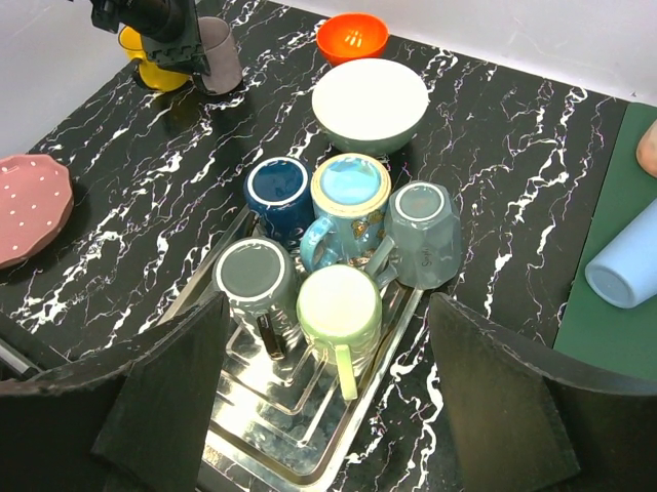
Query: Ranked by vertical place in the image, with rank 1 nearest the top edge, which of the pale green mug at (339, 302) or the dark blue mug at (277, 187) has the lower-numbered rank?
Result: the dark blue mug
Query: From the wrist camera's view, if the gripper slides right, is it moving toward or away from the grey mug at (421, 245)?
Result: toward
